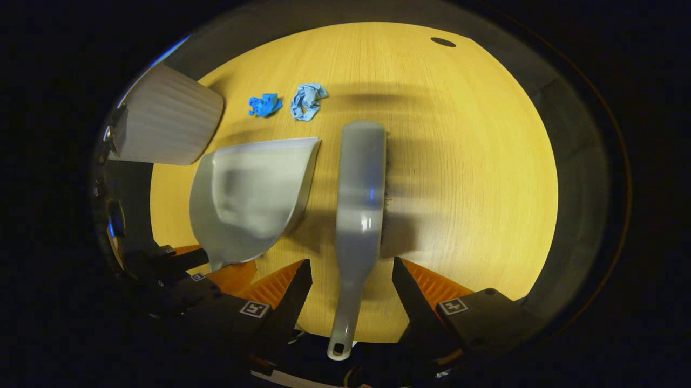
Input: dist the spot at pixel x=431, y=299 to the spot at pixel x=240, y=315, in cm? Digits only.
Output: 10.1
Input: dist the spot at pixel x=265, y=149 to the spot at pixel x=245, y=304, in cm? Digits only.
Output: 20.1
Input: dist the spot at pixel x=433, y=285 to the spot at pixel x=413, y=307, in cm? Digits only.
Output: 2.1
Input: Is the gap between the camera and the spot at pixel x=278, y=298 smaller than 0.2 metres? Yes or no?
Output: Yes.
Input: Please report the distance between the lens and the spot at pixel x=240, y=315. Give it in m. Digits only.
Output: 0.059
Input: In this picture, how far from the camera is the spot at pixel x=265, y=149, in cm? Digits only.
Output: 20.1
